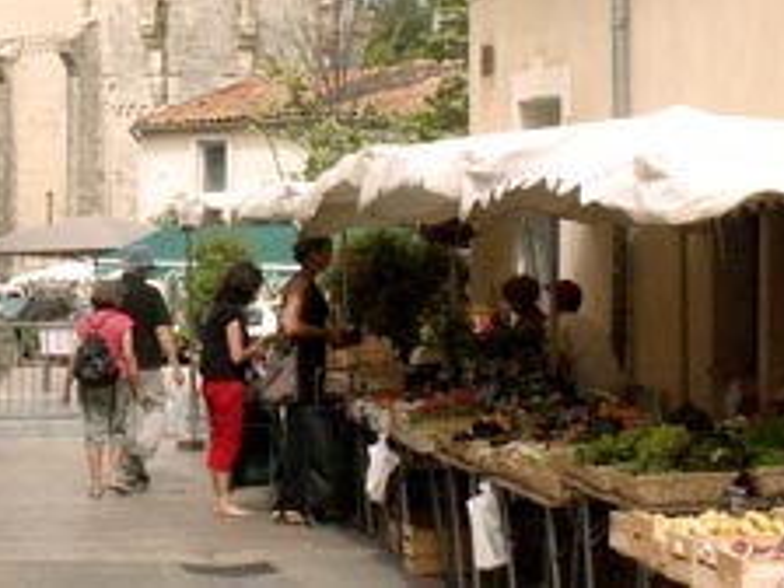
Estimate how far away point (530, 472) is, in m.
12.902
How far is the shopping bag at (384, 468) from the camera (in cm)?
1615.6
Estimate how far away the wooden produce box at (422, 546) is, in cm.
1582.0
